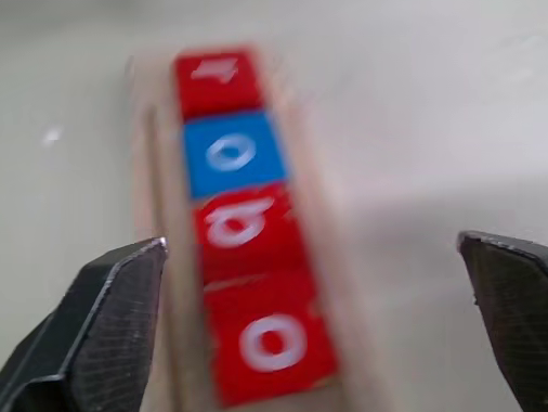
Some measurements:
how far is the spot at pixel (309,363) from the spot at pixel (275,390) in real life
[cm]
~1.0 cm
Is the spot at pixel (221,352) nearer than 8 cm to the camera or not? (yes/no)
no
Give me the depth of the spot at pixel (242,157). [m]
~0.139 m
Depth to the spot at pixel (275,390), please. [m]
~0.099 m
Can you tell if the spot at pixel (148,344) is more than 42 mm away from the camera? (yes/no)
yes
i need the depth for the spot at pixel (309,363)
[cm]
~10.2 cm
